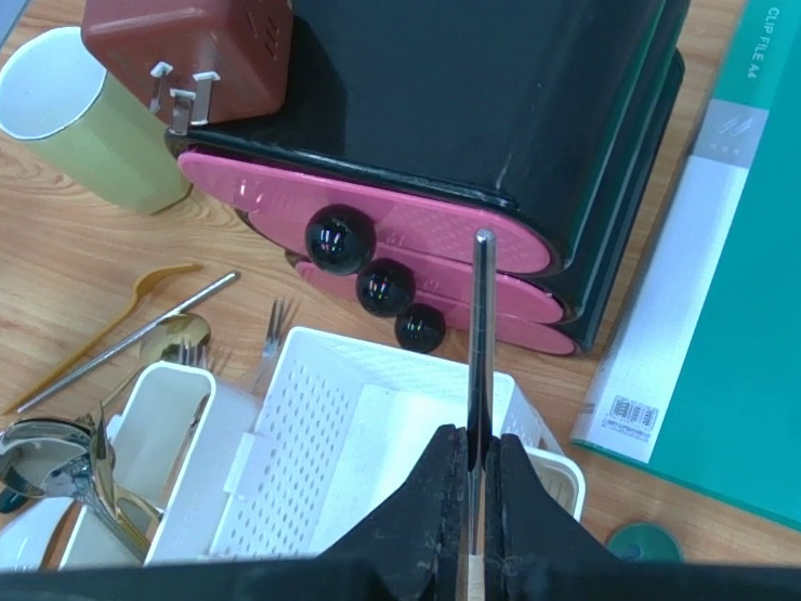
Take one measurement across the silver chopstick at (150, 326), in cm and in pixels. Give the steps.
Physical span ≈ 19.0 cm
Endpoints: (16, 411), (238, 272)
Span in the image = √((238 − 16)² + (411 − 272)²) = 262 px
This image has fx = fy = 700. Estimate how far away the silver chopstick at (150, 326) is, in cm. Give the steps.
Distance = focal length × physical span ÷ span in the image = 700 × 19.0 ÷ 262 = 50.8 cm
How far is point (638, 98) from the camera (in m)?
0.330
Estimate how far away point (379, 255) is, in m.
0.348
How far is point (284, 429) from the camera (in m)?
0.362
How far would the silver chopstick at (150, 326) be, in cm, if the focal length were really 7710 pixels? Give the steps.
Distance = focal length × physical span ÷ span in the image = 7710 × 19.0 ÷ 262 = 559.1 cm
